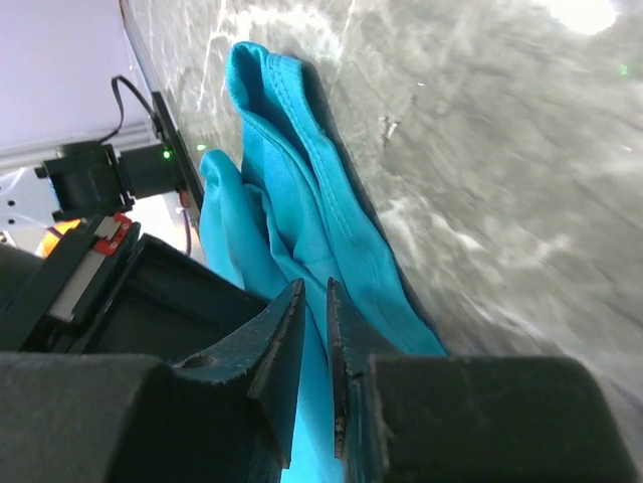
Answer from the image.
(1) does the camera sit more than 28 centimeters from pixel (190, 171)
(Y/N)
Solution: Y
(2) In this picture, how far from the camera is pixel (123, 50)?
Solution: 65.8 centimeters
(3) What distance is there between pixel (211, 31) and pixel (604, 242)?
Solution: 25.3 centimeters
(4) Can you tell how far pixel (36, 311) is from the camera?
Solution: 13.8 centimeters
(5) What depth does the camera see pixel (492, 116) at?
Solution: 8.7 centimeters
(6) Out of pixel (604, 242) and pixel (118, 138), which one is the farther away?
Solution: pixel (118, 138)
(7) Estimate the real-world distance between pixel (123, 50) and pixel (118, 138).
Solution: 15.3 centimeters
